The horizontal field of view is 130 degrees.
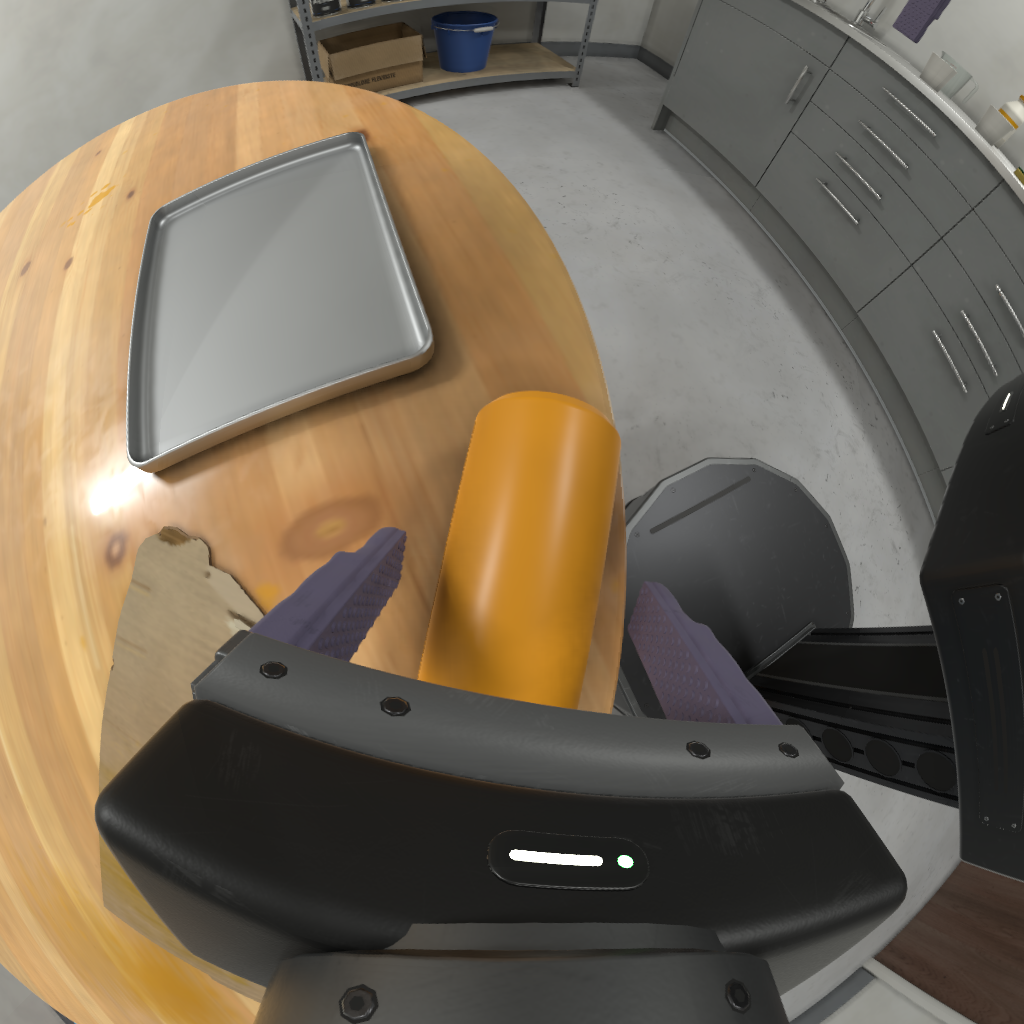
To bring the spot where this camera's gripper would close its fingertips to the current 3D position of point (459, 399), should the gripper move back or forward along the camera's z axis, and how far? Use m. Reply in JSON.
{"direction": "forward", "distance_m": 0.057}

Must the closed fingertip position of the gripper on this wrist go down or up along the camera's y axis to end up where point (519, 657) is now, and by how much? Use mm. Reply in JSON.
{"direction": "down", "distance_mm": 21}

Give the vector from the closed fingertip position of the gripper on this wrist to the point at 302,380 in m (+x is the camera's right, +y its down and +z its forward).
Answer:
(-0.124, -0.105, 0.049)

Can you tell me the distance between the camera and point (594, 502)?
0.172 meters

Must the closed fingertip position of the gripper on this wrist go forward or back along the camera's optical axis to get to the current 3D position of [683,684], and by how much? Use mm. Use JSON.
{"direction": "back", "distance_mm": 60}

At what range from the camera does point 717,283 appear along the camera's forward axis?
47.87 inches

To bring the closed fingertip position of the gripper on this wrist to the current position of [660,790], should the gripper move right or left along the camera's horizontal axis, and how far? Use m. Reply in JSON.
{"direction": "right", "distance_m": 0.018}

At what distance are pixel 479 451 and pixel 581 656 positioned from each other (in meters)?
0.090

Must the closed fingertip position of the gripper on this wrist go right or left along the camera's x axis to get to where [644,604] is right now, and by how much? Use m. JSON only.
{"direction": "right", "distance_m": 0.050}

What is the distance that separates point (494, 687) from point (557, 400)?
0.110 metres

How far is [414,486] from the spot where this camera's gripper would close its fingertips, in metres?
0.082

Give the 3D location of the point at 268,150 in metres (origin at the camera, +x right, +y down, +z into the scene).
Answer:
(-0.228, -0.339, 0.284)

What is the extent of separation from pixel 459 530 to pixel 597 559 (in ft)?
0.180

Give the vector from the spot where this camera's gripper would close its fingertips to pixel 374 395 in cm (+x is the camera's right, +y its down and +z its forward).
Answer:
(-8.0, -9.4, 5.4)

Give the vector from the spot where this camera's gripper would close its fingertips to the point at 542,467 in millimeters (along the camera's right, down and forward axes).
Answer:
(7, -46, -17)

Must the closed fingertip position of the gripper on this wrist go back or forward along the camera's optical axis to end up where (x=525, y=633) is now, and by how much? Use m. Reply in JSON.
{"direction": "back", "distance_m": 0.031}

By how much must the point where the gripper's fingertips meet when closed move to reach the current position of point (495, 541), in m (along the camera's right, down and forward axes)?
(-0.010, -0.019, -0.021)

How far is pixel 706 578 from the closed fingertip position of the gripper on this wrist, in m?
0.666

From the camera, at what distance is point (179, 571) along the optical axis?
20.3 cm

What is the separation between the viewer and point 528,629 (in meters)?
0.153
